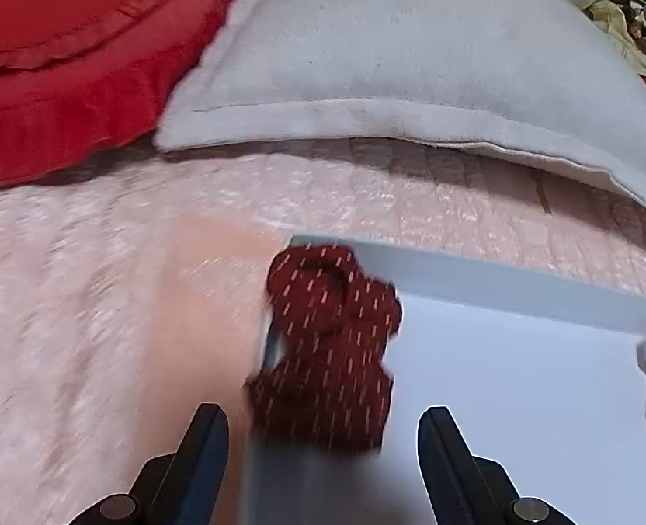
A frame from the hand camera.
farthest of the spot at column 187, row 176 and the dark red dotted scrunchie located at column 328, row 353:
spot at column 187, row 176
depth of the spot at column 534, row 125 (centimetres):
27
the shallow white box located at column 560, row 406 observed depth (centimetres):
23
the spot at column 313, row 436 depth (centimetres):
17
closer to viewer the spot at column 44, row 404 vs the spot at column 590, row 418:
spot at column 44, row 404
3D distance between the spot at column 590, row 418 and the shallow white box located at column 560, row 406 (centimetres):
2
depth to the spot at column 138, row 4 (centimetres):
26
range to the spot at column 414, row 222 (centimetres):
29
